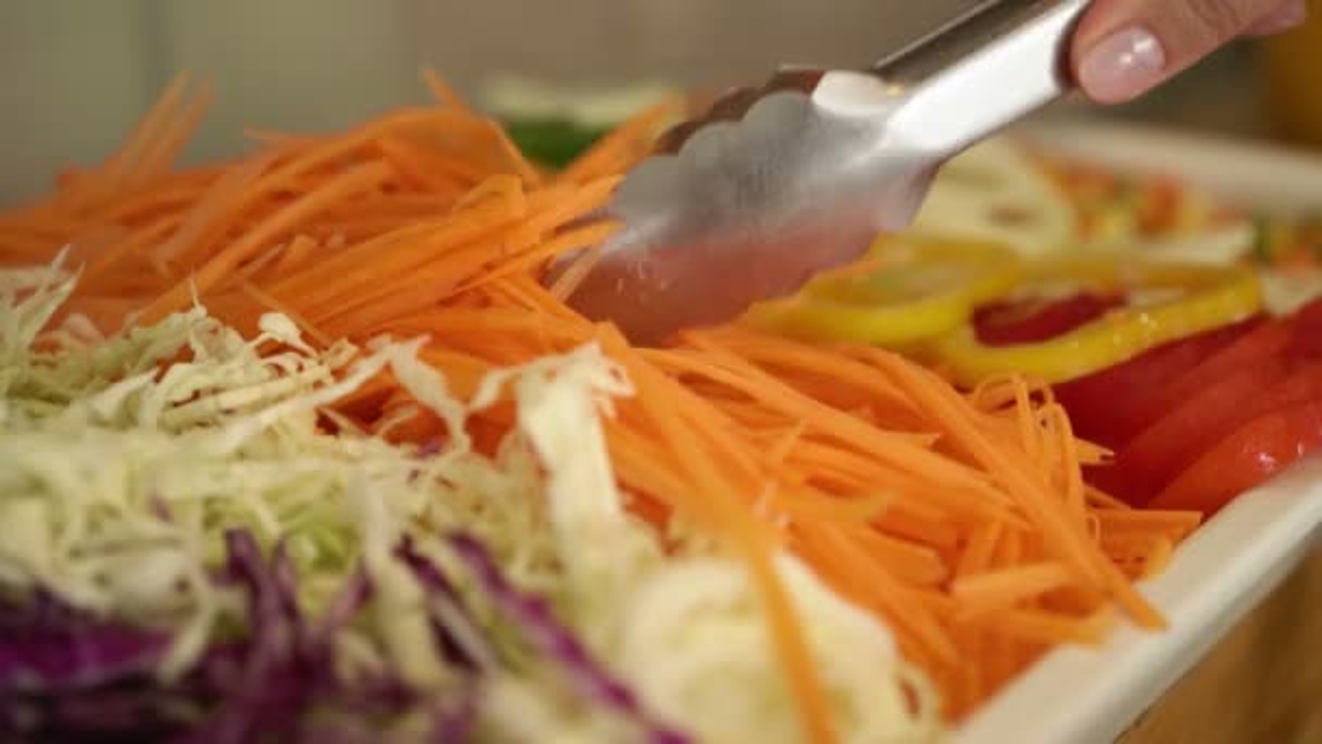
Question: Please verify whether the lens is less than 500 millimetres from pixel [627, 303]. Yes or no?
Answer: Yes

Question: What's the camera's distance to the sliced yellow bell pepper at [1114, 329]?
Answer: ~389 millimetres

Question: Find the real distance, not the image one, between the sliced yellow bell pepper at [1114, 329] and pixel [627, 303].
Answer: ~91 millimetres

